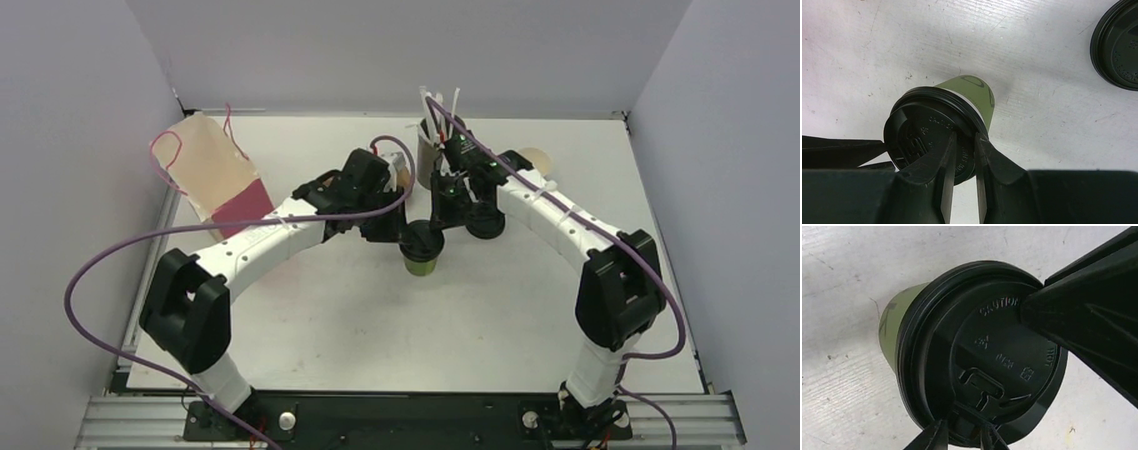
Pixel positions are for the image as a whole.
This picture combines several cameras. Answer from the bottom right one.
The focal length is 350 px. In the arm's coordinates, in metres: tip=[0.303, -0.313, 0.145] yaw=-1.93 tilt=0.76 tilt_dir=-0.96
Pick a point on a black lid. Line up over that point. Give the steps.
Black lid: at (985, 364)
Spot straight below the gripper: (956, 425)
Error right in the picture ≈ 0.015 m
Error up in the picture ≈ 0.026 m
Picture right, in the arm's axes = (cos(yaw), sin(yaw)) = (cos(-1.93), sin(-1.93)) = (-0.352, -0.936)
Picture up, in the arm's axes = (-sin(yaw), cos(yaw)) = (0.936, -0.352)
Move = error right × picture right + error up × picture up = 0.015 × (-0.352, -0.936) + 0.026 × (0.936, -0.352) = (0.019, -0.023) m
Target = tip + move = (0.303, -0.313) + (0.019, -0.023) = (0.322, -0.336) m
Length of the move = √(0.019² + (-0.023)²) = 0.030 m
Already lined up (within 0.02 m)? 0.030 ≥ 0.02, so no
